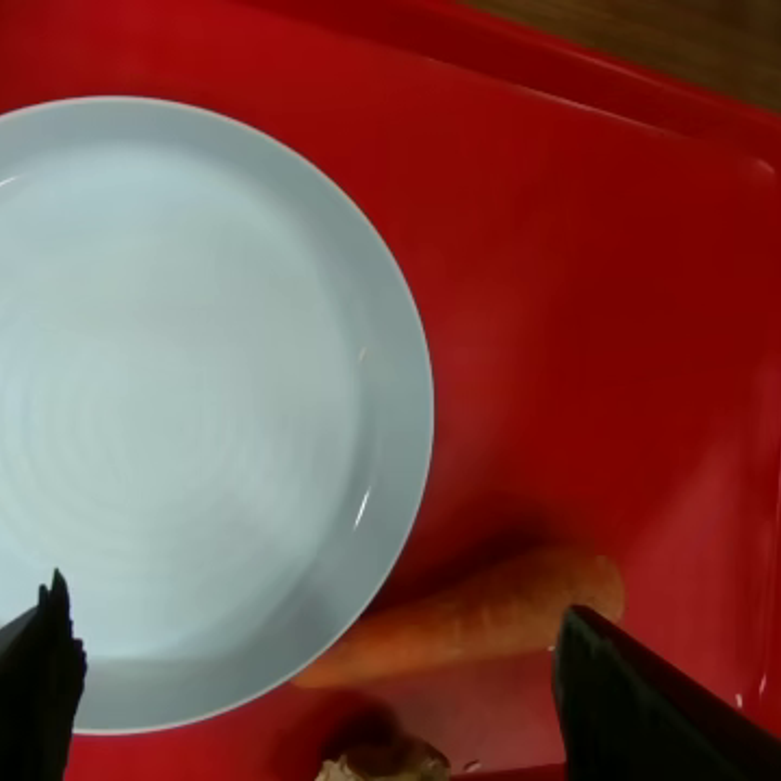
**Fingertips to the plate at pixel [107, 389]: how far (millimeters)?**
~143 mm

**How much more must the gripper move forward for its fingers to be level with the red tray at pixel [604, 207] (millimeters)?**
~224 mm

**Determine the vertical component, in the gripper camera image, of the red tray's offset from the gripper's pointing line. Measure in millimeters.**
Up by 13 mm

**Which side of the fingers is the red tray on, and how far over (millimeters)?**
Right by 118 mm

